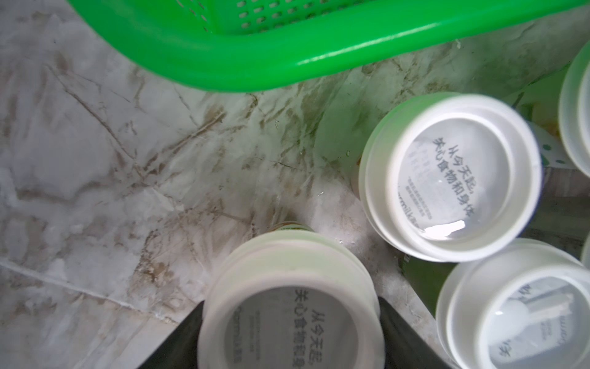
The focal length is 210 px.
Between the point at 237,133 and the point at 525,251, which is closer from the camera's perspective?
the point at 525,251

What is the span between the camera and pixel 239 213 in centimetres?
16.4

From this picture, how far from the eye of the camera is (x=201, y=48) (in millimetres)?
64

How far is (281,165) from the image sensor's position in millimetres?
160

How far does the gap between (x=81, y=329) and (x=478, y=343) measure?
0.903 feet

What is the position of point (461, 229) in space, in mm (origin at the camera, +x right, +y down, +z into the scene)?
(74, 16, 90)

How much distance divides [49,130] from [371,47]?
234mm

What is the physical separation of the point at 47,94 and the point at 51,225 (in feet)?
0.315

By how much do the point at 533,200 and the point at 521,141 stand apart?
0.023 metres

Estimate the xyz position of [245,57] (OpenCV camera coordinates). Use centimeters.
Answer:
(-1.4, -3.8, 6.3)

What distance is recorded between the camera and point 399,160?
8.2 centimetres

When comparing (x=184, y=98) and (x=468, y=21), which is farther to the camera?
(x=184, y=98)

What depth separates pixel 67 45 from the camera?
155mm

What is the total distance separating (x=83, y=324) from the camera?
0.567ft

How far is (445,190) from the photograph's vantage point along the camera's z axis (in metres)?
0.089

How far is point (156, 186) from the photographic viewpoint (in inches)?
6.41

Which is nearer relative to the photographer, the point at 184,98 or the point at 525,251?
the point at 525,251

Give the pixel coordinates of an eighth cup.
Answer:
(286, 313)
